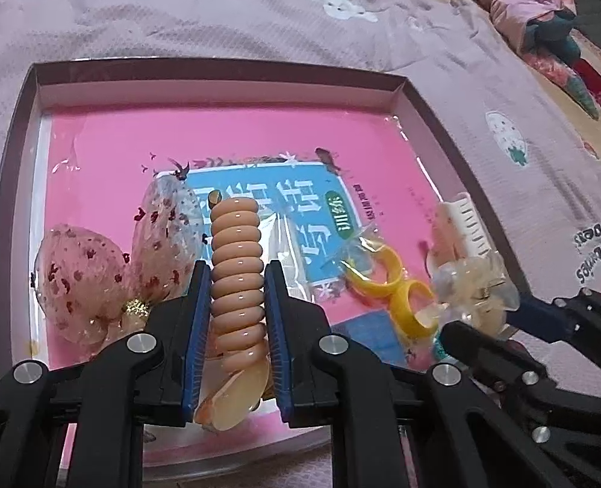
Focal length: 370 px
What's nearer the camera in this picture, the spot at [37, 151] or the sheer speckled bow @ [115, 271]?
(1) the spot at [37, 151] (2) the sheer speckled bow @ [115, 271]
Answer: (2) the sheer speckled bow @ [115, 271]
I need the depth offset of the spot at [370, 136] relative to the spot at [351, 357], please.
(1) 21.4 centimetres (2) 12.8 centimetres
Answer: (1) 21.4 centimetres
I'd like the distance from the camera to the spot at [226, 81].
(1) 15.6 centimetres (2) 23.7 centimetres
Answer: (2) 23.7 centimetres
